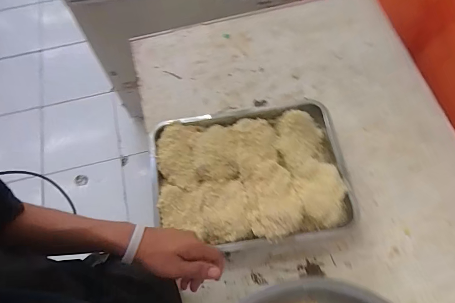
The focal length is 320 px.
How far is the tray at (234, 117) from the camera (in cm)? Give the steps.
Opposite edges: (154, 194), (346, 165)
Actual size ≈ 39.1 cm
Apparent size = √((346 - 154)² + (194 - 165)²) = 194 px
Depth = focal length · actual size / apparent size = 320 · 39.1 / 194 = 64.5 cm
